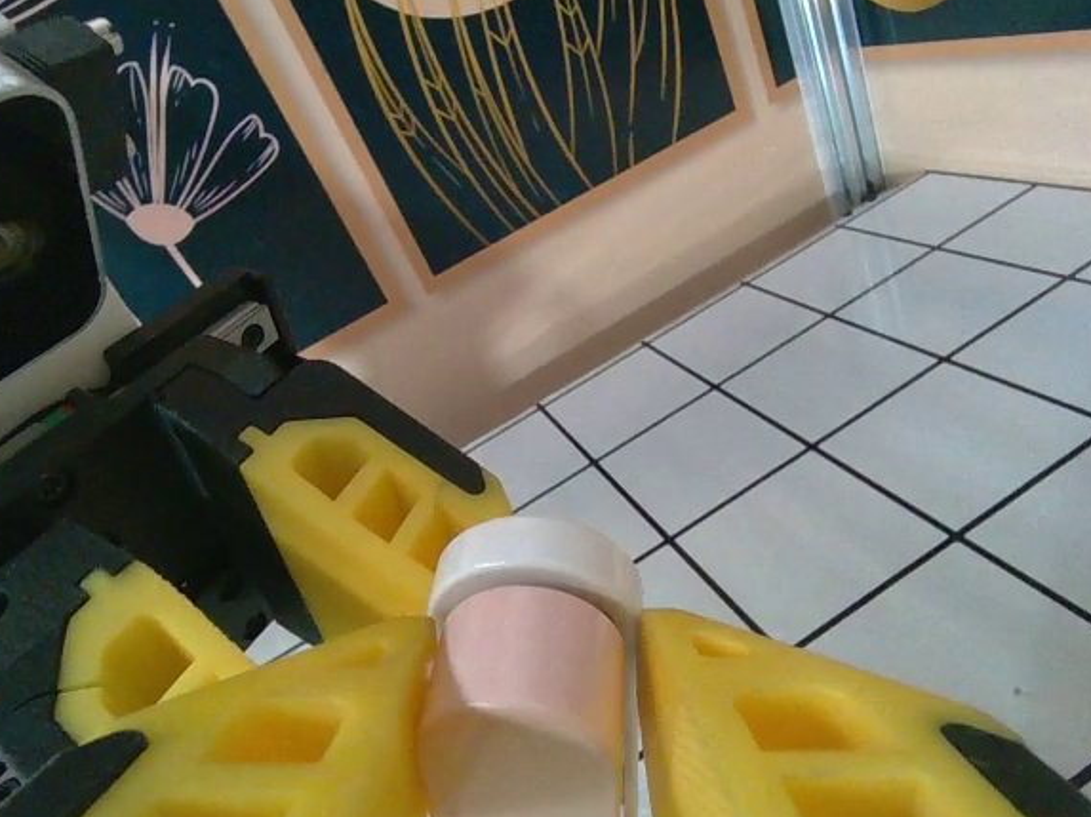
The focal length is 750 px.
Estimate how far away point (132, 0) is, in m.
0.490
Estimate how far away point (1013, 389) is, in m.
0.405
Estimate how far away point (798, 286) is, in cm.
58.6
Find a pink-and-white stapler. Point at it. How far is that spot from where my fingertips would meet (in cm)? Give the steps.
Where the fingertips would meet: at (535, 651), depth ≈ 9.3 cm
Pink-and-white stapler: at (530, 642), depth ≈ 7.9 cm
Ahead = object depth − fingertip depth = 7.9 − 9.3 = -1.4 cm
Right of the fingertips ≈ -0.1 cm
Down from the fingertips ≈ -0.6 cm
Distance = √(ahead² + right² + down²) = √((-1.4)² + (-0.1)² + (-0.6)²) = 1.5 cm
